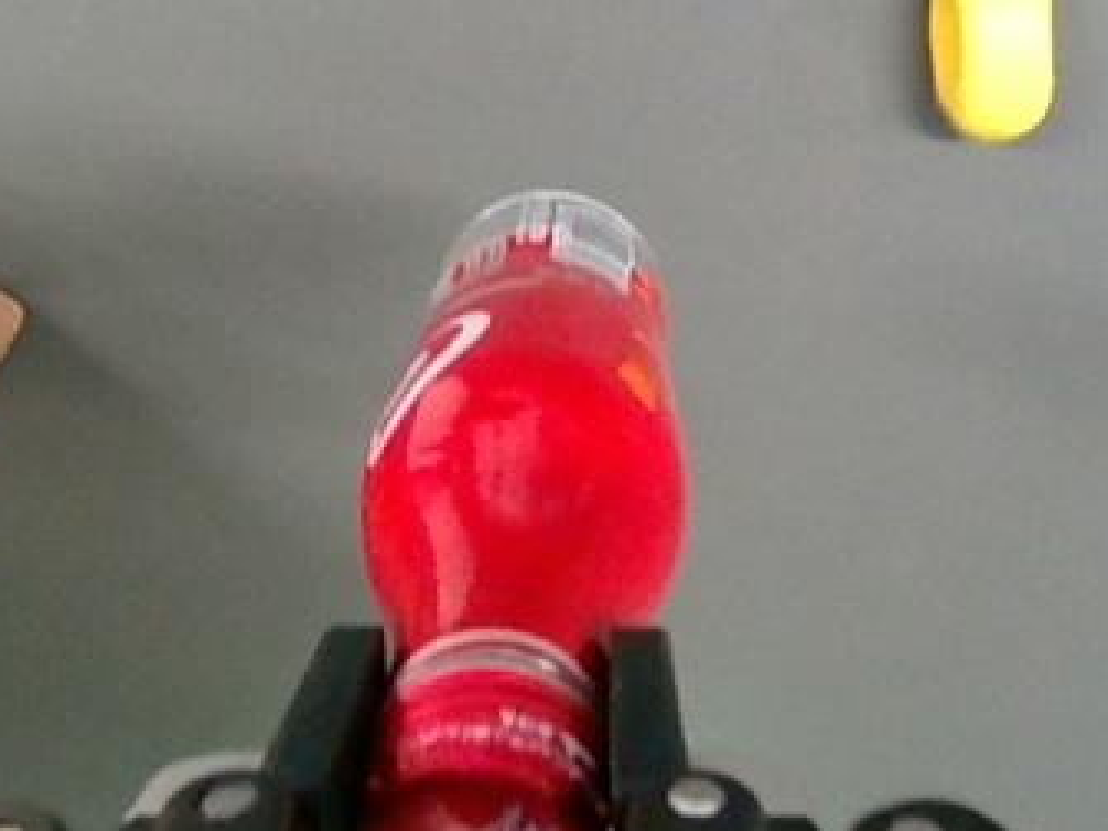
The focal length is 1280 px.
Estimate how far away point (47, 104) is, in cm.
56.8
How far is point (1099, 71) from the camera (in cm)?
55.4
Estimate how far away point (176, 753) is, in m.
0.69
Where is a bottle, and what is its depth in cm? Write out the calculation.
Pixel: (524, 494)
Edges: (371, 573), (668, 575)
Apparent span = sqrt((668 - 371)^2 + (575 - 573)^2) = 297 px
Real span: about 4.2 cm
Distance from the camera = focal length * real span / apparent span = 1280 * 4.2 / 297 = 18.1 cm
